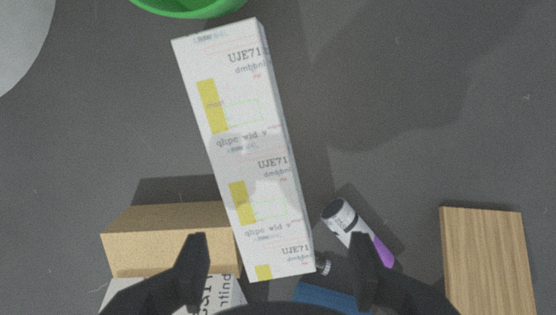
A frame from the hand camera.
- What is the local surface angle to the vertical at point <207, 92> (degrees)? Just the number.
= 90
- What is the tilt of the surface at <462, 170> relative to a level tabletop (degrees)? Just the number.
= 0
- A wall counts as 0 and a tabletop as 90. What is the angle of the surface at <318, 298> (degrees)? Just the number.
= 0
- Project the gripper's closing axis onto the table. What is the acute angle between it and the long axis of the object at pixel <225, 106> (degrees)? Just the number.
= 77
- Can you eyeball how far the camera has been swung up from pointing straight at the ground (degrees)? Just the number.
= 19
